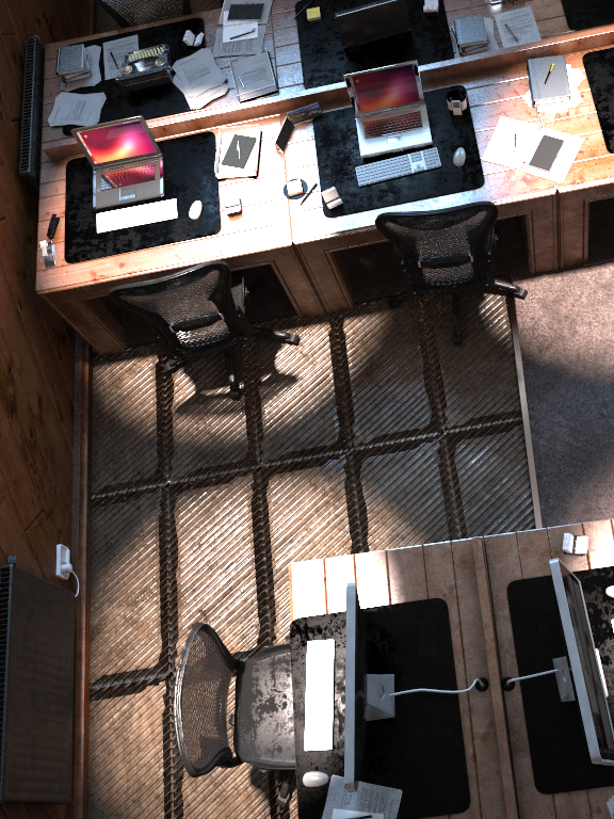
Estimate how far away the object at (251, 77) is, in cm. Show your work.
Endpoints: (246, 55), (258, 97)
Real size ≈ 24.2 cm
Apparent size = √((258 - 246)² + (97 - 55)²) = 44 px
Focal length ≈ 950 px
Depth = focal length × real size / apparent size = 950 × 24.2 / 44 = 522.5 cm
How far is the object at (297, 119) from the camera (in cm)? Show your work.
Endpoints: (318, 103), (275, 149)
Real size ≈ 33.5 cm
Apparent size = √((318 - 275)² + (149 - 103)²) = 63 px
Depth = focal length × real size / apparent size = 950 × 33.5 / 63 = 505.2 cm
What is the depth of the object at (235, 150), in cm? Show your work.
Endpoints: (239, 128), (239, 178)
Real size ≈ 26.7 cm
Apparent size = 178 - 128 = 50 px
Depth = focal length × real size / apparent size = 950 × 26.7 / 50 = 507.3 cm
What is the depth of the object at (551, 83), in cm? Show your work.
Endpoints: (553, 55), (553, 116)
Real size ≈ 31.8 cm
Apparent size = 116 - 55 = 61 px
Depth = focal length × real size / apparent size = 950 × 31.8 / 61 = 495.2 cm
